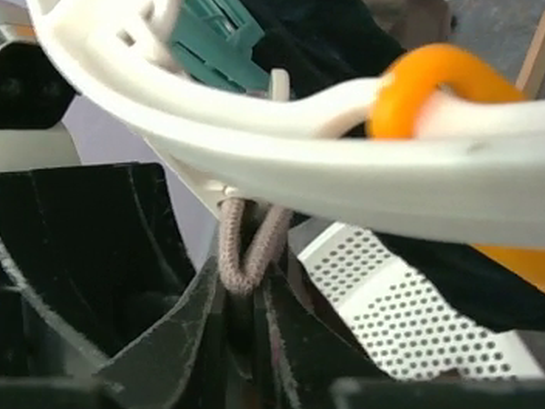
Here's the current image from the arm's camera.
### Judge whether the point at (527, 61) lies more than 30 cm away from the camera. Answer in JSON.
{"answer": true}

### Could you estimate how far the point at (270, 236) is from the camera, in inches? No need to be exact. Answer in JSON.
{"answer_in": 5}

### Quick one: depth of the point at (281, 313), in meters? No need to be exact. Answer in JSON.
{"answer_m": 0.10}

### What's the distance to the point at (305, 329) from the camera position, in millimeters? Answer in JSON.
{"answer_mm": 99}

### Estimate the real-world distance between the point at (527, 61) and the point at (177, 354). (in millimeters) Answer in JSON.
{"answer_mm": 626}

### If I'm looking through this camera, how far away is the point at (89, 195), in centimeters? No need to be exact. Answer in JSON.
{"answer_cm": 22}

